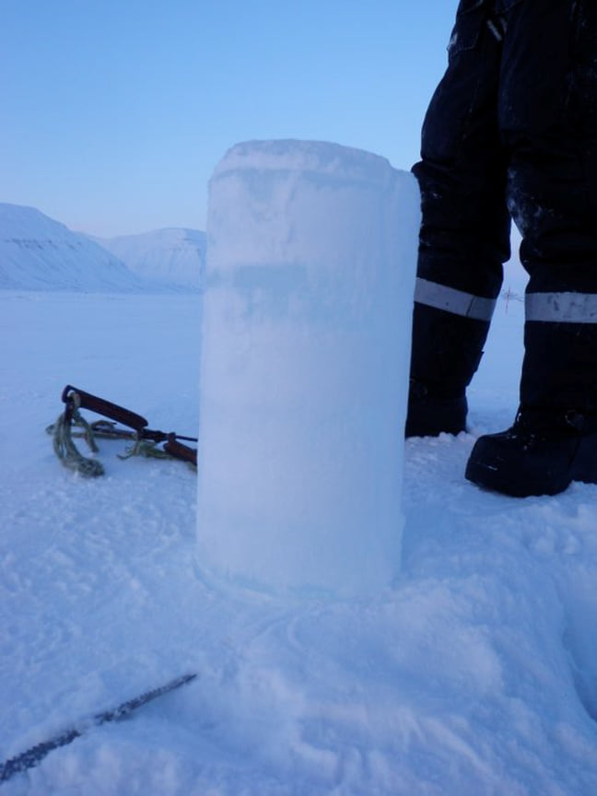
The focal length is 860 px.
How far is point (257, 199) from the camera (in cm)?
97.0
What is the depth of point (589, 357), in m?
1.441
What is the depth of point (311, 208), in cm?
95.8
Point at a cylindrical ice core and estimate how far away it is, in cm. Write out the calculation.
Pixel: (304, 366)
Edge pixels: (297, 587), (311, 145)
Size in pixels = √((311 − 297)² + (587 − 145)²) = 442 px
True size ≈ 51.0 cm
Distance from the camera = focal length × true size / size in pixels = 860 × 51.0 / 442 = 99.2 cm
